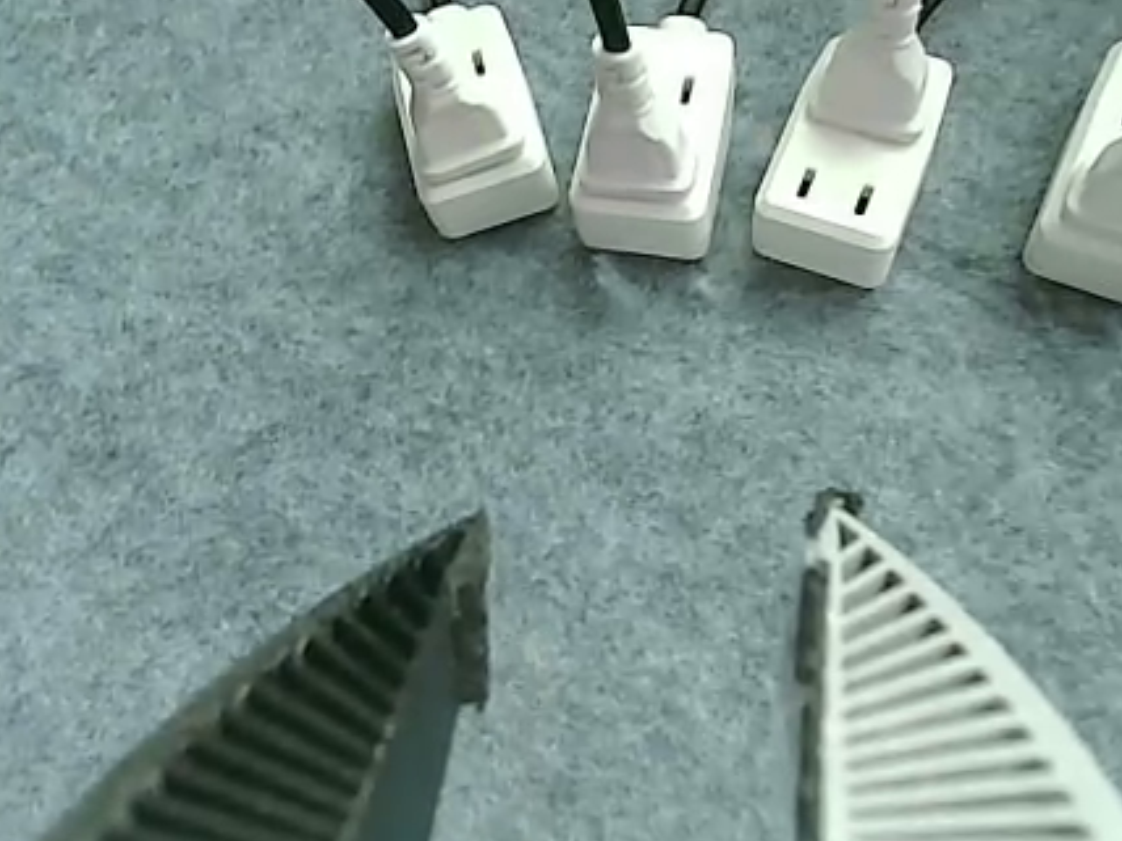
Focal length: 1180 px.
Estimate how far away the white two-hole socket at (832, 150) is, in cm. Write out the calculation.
Physical span ≈ 2.9 cm
Opposite edges: (782, 134), (922, 181)
Span in the image = √((922 - 782)² + (181 - 134)²) = 148 px
Distance from the camera = focal length · physical span / span in the image = 1180 · 2.9 / 148 = 23.1 cm
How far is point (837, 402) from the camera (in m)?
0.24
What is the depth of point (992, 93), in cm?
26.1
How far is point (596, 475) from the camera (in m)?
0.25
